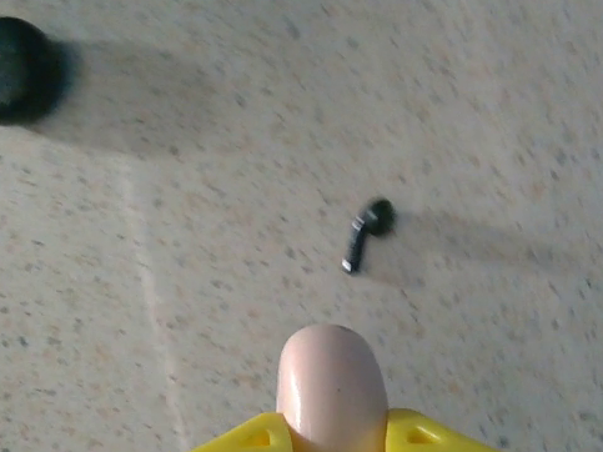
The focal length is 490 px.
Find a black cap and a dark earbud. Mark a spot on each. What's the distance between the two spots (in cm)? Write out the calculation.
Black cap: pixel (5, 69), depth ≈ 21.3 cm
Dark earbud: pixel (366, 231), depth ≈ 19.6 cm
Offset across the image ≈ 17.4 cm
Depth offset = 21.3 − 19.6 = 1.7 cm
Distance = √(offset across the image² + depth offset²) = √(17.4² + 1.7²) = 17.5 cm
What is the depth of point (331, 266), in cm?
20.1
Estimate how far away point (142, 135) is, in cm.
22.0
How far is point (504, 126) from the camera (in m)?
0.195
